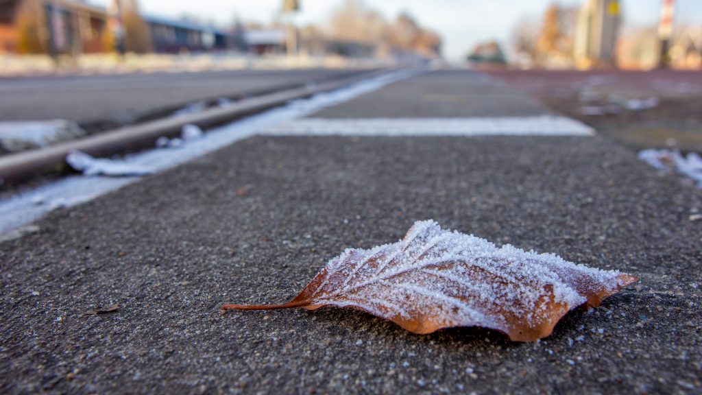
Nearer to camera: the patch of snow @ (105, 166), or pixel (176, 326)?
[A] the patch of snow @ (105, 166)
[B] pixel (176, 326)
B
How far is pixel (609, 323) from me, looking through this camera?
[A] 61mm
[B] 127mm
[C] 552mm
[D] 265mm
D
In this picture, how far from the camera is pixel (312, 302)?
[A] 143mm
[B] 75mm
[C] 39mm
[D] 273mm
D
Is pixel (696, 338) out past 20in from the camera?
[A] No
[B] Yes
A
